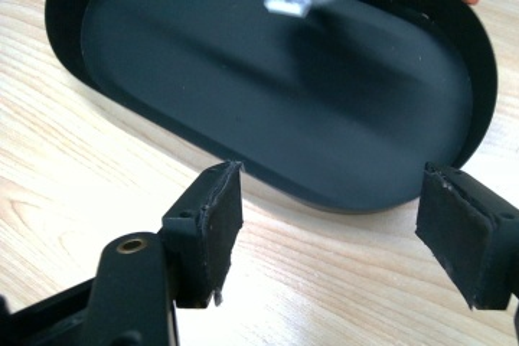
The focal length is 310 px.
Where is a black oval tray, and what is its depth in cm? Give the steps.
Pixel: (338, 97)
Edge pixels: (124, 105), (493, 105)
Apparent span = 493 − 124 = 369 px
Physical span ≈ 23.6 cm
Depth = focal length × physical span ÷ apparent span = 310 × 23.6 ÷ 369 = 19.8 cm
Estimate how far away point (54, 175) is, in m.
0.214
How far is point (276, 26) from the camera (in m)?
0.217
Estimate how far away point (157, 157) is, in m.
0.209
